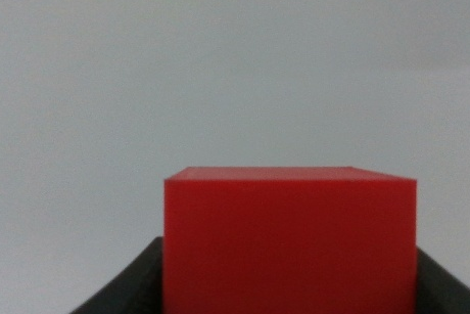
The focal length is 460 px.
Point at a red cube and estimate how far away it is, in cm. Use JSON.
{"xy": [290, 245], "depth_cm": 9.5}
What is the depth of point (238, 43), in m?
0.246
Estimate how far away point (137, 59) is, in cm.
24.3
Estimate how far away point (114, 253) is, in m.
0.237
